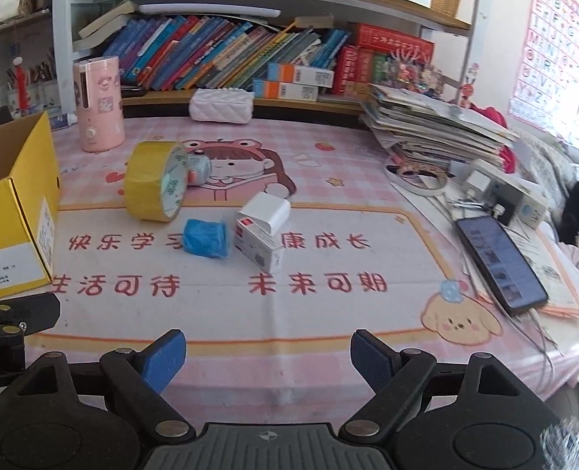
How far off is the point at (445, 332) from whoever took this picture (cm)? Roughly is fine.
~27 cm
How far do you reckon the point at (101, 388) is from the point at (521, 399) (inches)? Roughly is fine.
~4 in
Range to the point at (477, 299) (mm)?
~313 mm
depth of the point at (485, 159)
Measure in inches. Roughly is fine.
~21 in
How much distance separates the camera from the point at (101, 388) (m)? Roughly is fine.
~0.07 m
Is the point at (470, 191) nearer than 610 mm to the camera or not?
yes
